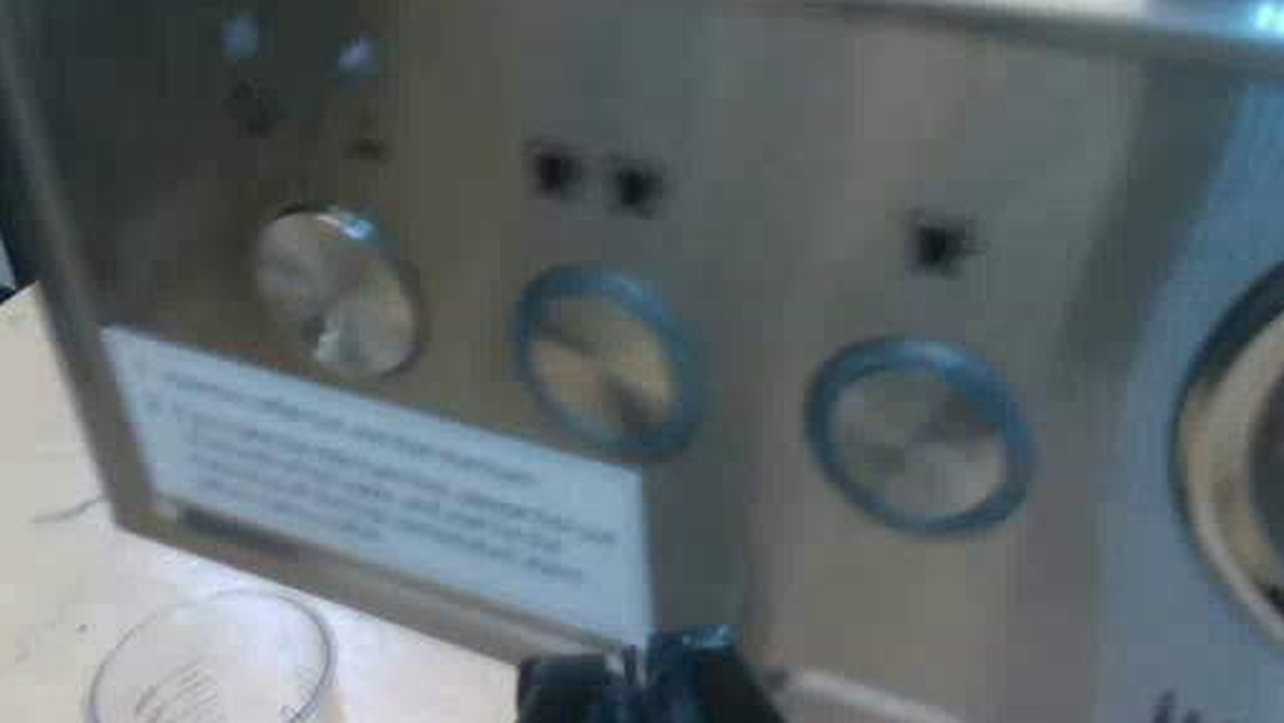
**Question:** I'm curious how wide the round button at pixel (918, 431) is.
**Answer:** 2.0 centimetres

